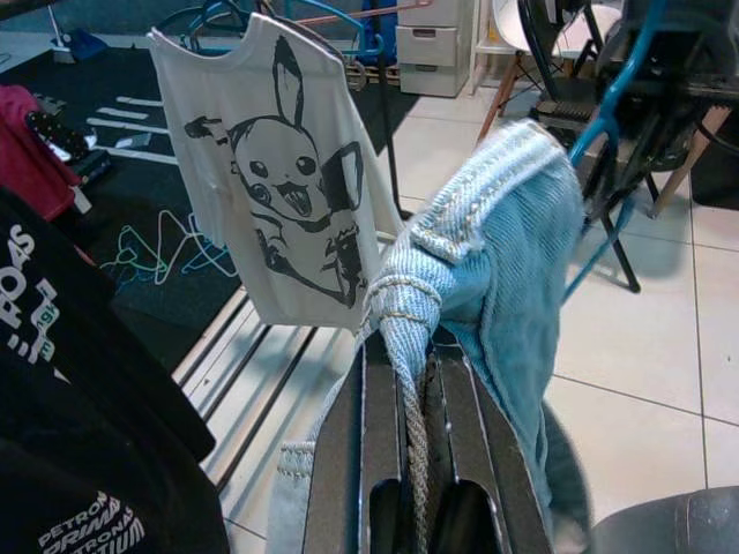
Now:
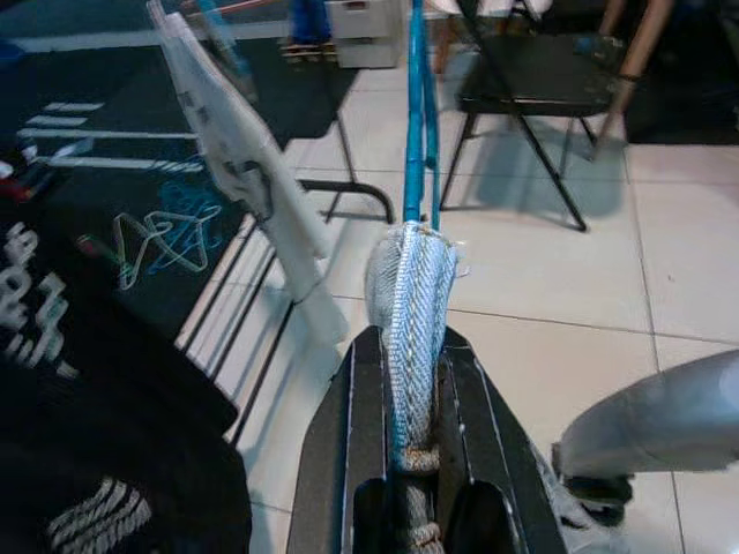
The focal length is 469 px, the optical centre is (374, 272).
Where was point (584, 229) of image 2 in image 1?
[637, 289]
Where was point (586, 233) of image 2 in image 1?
[638, 294]
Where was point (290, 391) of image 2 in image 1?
[301, 417]
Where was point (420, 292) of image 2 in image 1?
moved
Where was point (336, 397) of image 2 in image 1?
on the gripper
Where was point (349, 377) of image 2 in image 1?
on the gripper
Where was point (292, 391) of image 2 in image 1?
[303, 417]
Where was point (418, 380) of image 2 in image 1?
moved
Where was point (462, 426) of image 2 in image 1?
on the gripper
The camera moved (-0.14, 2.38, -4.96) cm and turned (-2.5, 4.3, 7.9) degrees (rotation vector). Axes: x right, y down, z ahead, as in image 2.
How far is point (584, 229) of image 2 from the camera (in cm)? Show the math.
Match in image 1: (637, 289)
Lens distortion: small
With the camera's turn undone = (637, 289) rotated by (2.5, -4.3, -7.9) degrees = (591, 236)
Parallax in x = 591 − 584 = 7 px, too small to triangulate
Estimated depth ≈ 134.4 cm
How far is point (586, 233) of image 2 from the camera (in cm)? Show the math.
Match in image 1: (638, 294)
Lens distortion: small
With the camera's turn undone = (638, 294) rotated by (2.5, -4.3, -7.9) degrees = (593, 240)
Parallax in x = 593 − 586 = 7 px, too small to triangulate
Estimated depth ≈ 133.8 cm
